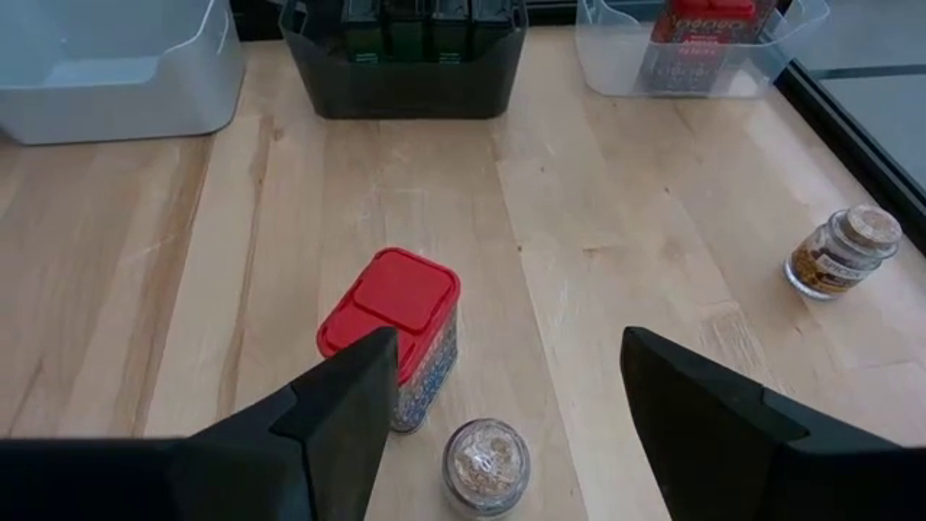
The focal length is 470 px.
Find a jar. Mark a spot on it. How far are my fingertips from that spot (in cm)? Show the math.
Where the fingertips would meet: pixel (510, 342), depth ≈ 10.9 cm
Jar: pixel (854, 240), depth ≈ 28.3 cm
Ahead = object depth − fingertip depth = 28.3 − 10.9 = 17.4 cm
Right of the fingertips ≈ 22.7 cm
Down from the fingertips ≈ -3.2 cm
Distance = √(ahead² + right² + down²) = √(17.4² + 22.7² + (-3.2)²) = 28.8 cm
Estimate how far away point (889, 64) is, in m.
1.971
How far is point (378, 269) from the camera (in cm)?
22.7
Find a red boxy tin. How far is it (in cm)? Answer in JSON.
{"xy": [402, 294], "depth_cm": 22.0}
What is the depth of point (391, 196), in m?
0.366
